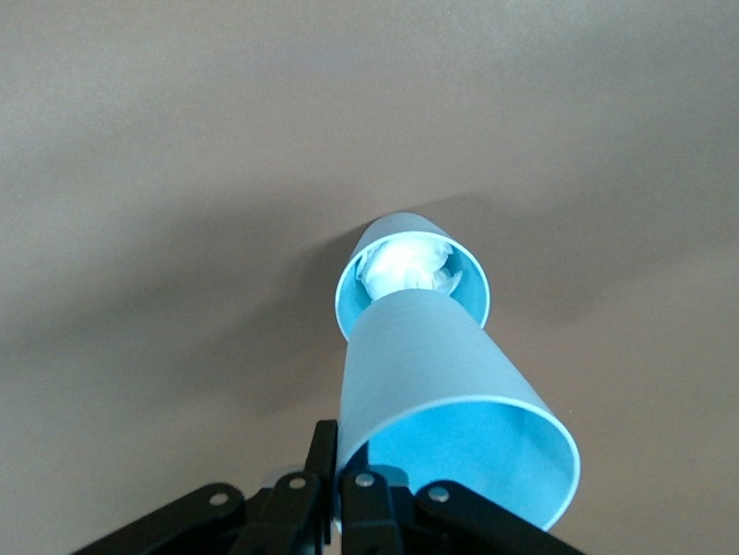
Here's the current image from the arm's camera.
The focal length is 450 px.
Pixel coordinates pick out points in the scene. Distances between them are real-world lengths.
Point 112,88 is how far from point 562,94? 26.6 centimetres.
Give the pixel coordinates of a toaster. Not in the image.
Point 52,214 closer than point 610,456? Yes.
